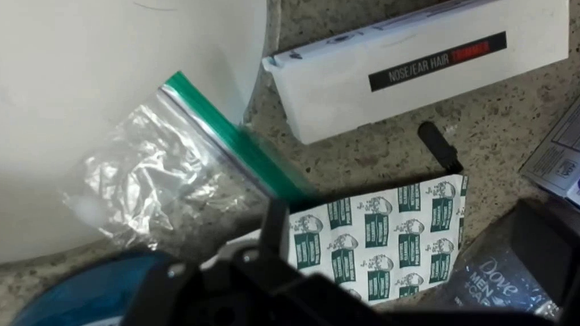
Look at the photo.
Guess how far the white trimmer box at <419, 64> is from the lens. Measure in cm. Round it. The white trimmer box at <419, 64> sits about 20cm away.
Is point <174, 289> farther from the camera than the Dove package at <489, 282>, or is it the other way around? The Dove package at <489, 282>, I'd say.
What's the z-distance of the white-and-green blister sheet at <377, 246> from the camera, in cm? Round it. Roughly 28cm.
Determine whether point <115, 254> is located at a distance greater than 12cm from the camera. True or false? True
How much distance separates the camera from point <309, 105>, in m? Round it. Somewhere near 0.20m.
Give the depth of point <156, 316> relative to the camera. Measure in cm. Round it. About 9cm.
